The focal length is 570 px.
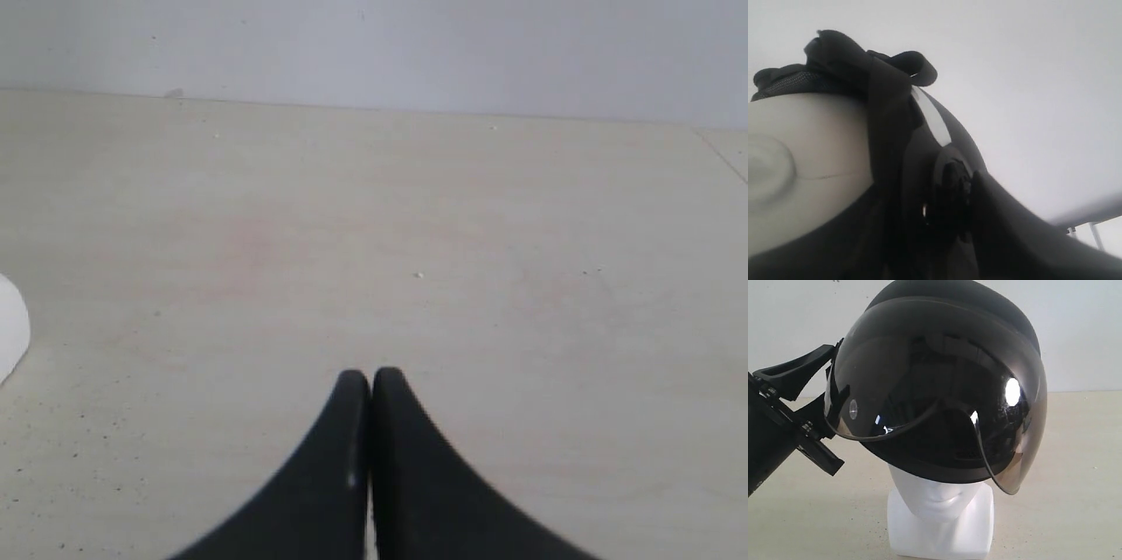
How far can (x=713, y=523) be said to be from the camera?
0.28 meters

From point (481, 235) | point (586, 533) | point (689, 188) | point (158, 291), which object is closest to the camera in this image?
point (586, 533)

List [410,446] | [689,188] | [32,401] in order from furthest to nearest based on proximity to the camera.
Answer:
1. [689,188]
2. [32,401]
3. [410,446]

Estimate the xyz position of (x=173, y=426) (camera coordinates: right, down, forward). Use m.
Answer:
(-0.108, 0.093, 0.315)

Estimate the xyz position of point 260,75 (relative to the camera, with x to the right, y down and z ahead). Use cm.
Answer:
(-12.6, -20.4, 65.0)

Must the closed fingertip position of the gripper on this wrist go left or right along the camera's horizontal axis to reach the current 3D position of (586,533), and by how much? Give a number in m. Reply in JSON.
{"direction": "right", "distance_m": 0.102}

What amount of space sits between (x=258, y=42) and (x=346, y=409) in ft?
1.98

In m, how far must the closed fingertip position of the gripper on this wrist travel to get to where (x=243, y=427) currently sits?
0.22

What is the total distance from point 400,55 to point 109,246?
0.37 meters

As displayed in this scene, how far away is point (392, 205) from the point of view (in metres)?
0.51

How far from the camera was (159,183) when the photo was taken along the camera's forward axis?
0.52 meters

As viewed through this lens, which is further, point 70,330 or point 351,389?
point 70,330

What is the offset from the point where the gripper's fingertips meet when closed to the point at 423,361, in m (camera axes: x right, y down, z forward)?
(0.033, 0.034, 0.241)

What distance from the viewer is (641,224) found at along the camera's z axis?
1.651 ft

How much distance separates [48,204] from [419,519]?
0.51 m

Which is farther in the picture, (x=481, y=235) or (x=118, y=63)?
(x=118, y=63)

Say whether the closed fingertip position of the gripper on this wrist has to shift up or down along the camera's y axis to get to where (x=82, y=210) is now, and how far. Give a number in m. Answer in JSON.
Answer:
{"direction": "up", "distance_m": 0.070}

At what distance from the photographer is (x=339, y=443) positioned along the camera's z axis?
0.282 feet

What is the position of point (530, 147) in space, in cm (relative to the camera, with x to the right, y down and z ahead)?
(17.0, -11.6, 61.8)

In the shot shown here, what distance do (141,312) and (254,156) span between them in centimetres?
23.3

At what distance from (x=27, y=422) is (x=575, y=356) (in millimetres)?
322

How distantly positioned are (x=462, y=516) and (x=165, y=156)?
55.2 cm

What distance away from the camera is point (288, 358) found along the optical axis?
35.8 centimetres

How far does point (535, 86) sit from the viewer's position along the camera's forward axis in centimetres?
65.0

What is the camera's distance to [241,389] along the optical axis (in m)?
0.34

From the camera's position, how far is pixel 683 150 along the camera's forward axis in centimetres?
63.0

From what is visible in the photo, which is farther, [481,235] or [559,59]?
[559,59]
